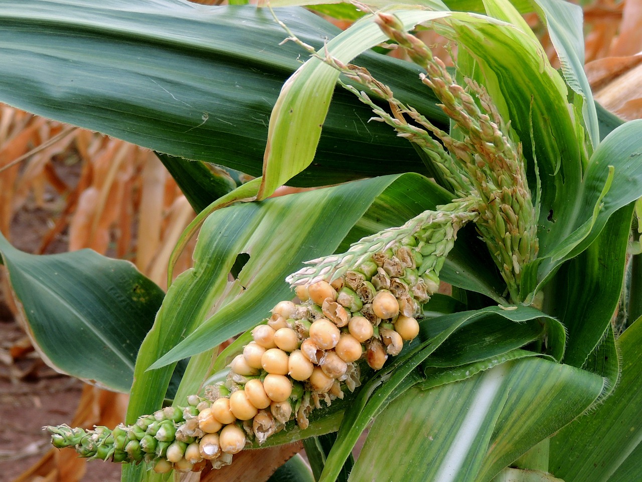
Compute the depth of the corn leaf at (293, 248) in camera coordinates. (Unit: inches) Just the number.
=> 10.2
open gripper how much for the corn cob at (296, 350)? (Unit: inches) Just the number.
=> 1.2
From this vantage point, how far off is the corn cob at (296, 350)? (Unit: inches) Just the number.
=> 8.2
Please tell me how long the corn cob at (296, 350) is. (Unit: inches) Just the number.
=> 5.1
